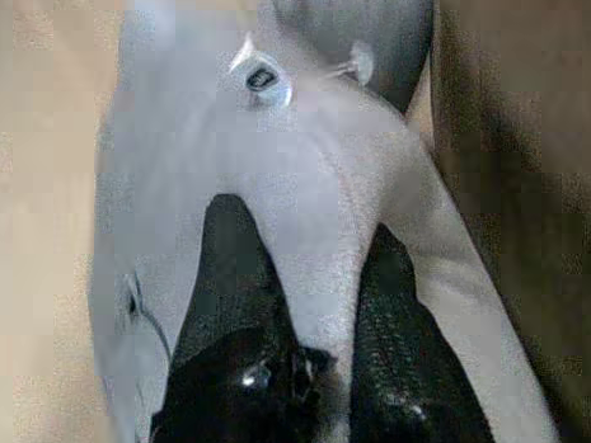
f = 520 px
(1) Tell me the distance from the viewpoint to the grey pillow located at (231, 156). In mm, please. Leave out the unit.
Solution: 106
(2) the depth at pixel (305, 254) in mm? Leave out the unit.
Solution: 70
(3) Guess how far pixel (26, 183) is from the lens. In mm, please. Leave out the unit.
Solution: 820
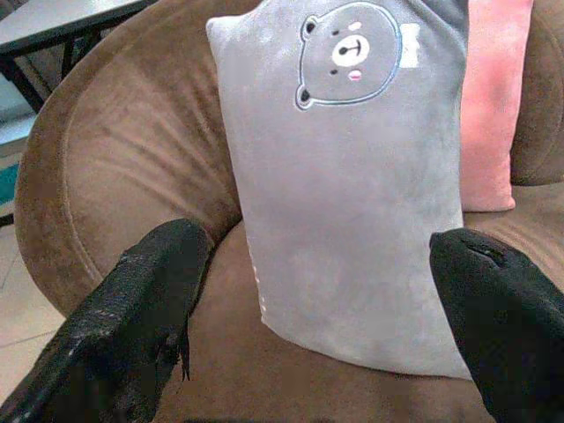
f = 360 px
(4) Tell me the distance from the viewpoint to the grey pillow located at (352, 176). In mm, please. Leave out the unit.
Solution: 304
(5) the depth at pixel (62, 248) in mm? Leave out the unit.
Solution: 451
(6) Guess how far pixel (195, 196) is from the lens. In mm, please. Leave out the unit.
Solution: 622
